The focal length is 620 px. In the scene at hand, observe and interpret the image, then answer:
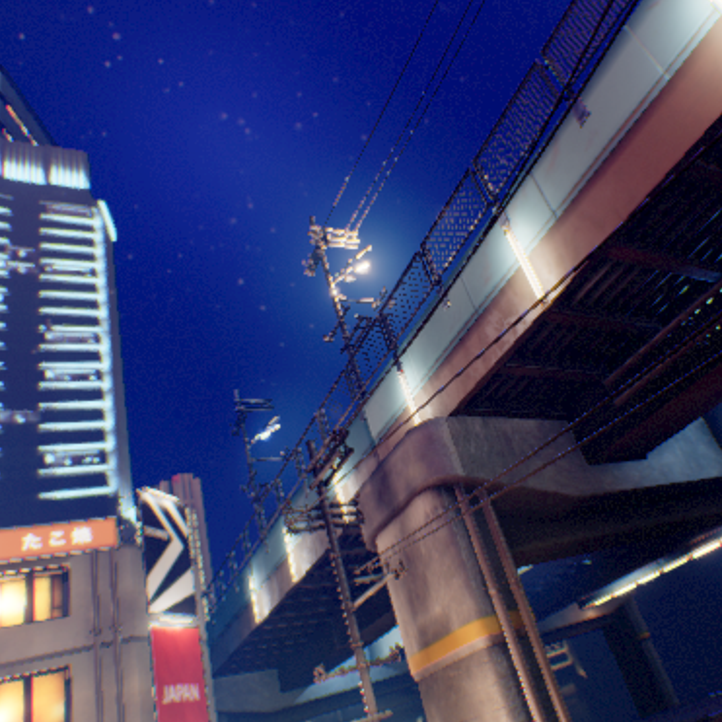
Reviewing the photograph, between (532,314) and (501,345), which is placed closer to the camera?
(532,314)

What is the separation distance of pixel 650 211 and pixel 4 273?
6105cm

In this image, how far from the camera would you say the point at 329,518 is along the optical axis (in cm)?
1373

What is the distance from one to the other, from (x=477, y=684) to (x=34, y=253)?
201ft

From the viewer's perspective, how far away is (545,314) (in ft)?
37.1

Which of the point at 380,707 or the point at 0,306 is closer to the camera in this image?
the point at 380,707

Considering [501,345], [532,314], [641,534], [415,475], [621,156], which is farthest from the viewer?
[641,534]

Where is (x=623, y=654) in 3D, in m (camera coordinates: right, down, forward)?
(19.94, 22.10, 44.83)

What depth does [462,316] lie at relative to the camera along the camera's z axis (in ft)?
43.9

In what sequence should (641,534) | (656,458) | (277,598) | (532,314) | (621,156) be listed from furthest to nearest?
(277,598) > (641,534) > (656,458) > (532,314) > (621,156)

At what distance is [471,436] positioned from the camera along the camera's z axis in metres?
13.7

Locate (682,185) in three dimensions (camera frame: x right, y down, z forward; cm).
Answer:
(522, -283, 953)

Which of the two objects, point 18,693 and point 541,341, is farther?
point 18,693

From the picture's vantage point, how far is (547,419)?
1510cm

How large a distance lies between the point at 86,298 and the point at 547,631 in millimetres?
48903

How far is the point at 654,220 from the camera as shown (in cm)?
1005

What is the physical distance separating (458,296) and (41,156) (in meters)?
68.3

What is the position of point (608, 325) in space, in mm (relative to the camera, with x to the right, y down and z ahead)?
(5018, -705, 12024)

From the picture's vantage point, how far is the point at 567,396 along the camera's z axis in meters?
15.1

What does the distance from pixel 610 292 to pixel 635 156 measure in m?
3.09

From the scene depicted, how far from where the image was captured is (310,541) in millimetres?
21132

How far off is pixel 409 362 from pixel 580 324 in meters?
4.77

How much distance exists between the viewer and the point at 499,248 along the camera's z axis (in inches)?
483
